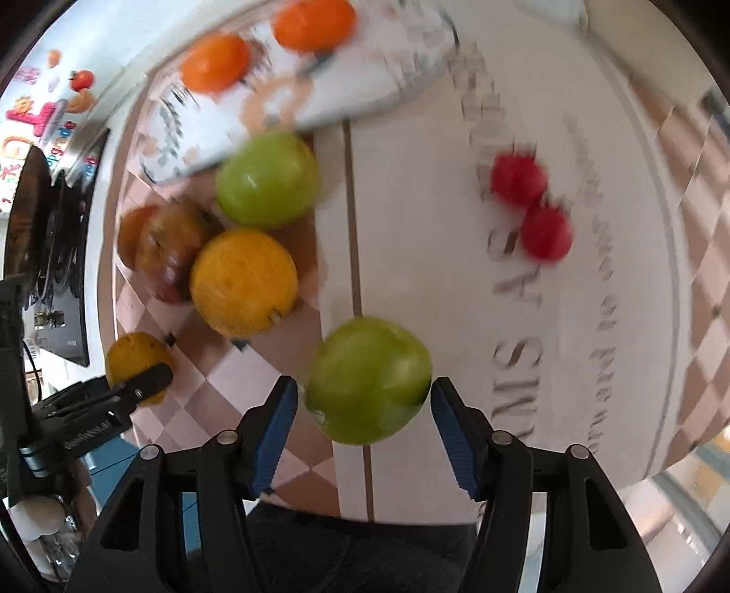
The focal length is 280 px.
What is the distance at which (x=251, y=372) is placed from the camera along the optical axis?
17.6cm

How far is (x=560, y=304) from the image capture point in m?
0.13

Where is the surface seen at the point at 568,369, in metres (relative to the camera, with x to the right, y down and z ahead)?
(0.117, 0.034, 0.126)

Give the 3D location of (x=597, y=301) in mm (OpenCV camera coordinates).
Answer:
(135, -5, 120)

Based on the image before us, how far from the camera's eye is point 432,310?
145 mm

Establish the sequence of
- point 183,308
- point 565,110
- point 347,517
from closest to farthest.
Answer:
1. point 565,110
2. point 347,517
3. point 183,308

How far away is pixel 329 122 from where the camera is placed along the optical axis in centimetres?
15.5

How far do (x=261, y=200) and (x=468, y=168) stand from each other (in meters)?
0.11

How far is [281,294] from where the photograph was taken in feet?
0.43

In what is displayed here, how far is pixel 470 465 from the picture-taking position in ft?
0.22

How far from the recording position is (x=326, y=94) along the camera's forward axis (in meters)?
0.14

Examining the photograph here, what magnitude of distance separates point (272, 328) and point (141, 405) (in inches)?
5.26

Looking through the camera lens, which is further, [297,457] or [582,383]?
[297,457]

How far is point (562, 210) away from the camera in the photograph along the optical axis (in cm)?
10.6

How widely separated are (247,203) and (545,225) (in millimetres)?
143

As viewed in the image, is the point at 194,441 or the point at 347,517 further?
the point at 194,441

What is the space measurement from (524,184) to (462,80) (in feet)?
0.31

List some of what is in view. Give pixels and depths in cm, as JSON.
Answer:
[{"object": "green apple", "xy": [368, 381], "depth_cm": 9.9}]
